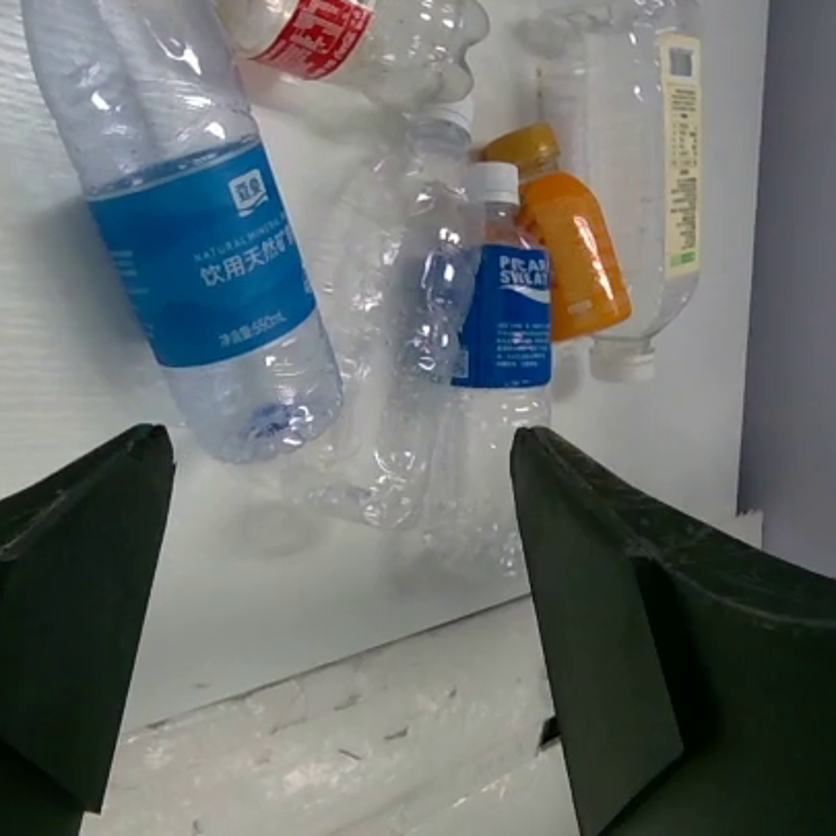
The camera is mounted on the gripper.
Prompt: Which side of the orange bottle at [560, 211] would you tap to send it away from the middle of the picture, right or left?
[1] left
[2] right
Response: 1

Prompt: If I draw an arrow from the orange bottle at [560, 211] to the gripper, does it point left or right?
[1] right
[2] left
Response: 2

